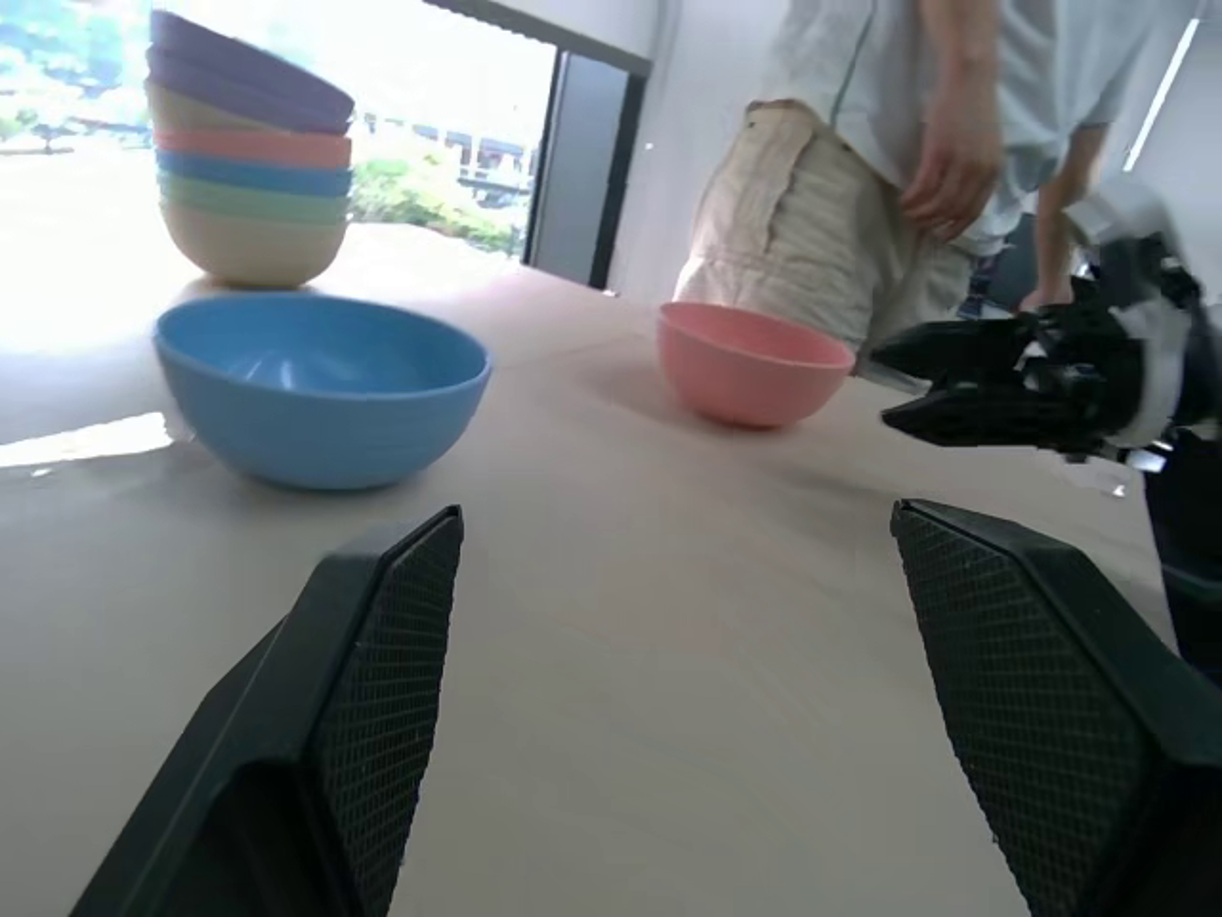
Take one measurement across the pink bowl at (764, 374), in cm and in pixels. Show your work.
Real span ≈ 10.9 cm
Endpoints: (660, 348), (836, 392)
Span in pixels = √((836 − 660)² + (392 − 348)²) = 181 px
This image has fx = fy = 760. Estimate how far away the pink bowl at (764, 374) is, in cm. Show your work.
Depth = focal length × real span / span in pixels = 760 × 10.9 / 181 = 45.8 cm
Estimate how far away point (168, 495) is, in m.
0.282
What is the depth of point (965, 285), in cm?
89.5
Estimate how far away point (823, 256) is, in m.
0.866
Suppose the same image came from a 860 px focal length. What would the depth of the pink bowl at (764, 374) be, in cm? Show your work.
Depth = focal length × real span / span in pixels = 860 × 10.9 / 181 = 51.8 cm
